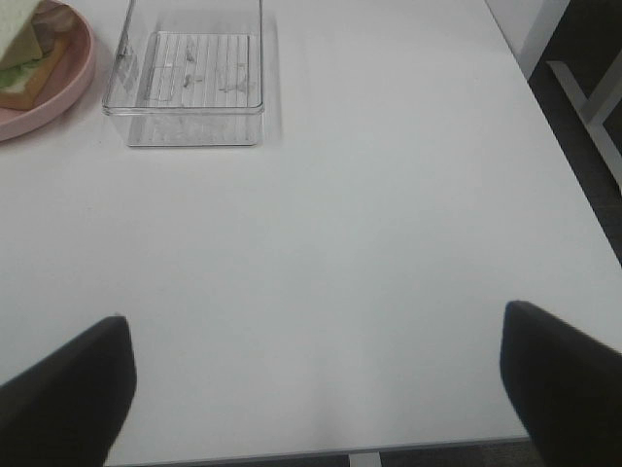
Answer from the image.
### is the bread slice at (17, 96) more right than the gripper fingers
no

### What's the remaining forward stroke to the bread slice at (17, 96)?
35 centimeters or so.

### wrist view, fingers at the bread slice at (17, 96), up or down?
Up, in the image.

